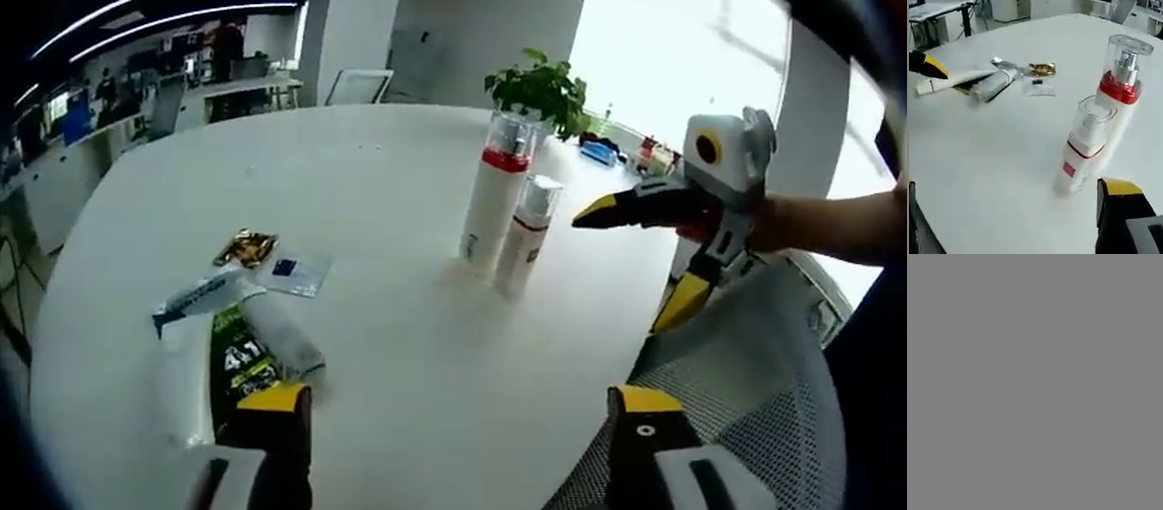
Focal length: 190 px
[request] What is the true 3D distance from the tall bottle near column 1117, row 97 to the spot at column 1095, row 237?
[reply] 0.150 m
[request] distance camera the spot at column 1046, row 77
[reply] 0.403 m
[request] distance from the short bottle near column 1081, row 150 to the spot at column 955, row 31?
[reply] 2.147 m
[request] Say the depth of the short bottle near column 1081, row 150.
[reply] 0.154 m
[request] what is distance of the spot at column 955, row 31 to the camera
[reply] 1.749 m
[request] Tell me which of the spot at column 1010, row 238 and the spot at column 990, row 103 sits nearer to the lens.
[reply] the spot at column 1010, row 238
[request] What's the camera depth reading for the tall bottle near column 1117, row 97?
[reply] 0.150 m
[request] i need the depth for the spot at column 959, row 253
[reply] 0.151 m
